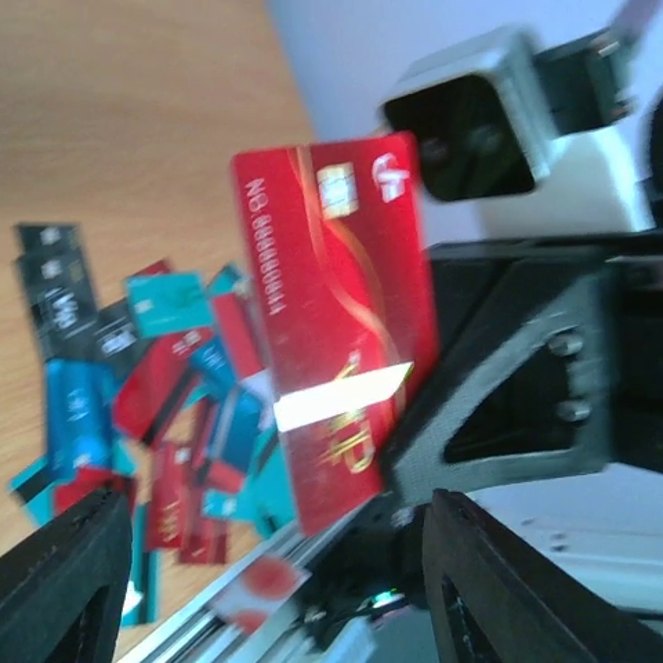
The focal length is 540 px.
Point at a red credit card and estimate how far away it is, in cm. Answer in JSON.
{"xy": [330, 224], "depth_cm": 12.1}
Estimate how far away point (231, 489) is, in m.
0.48
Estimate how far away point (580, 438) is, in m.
0.16
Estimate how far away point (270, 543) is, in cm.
49.9
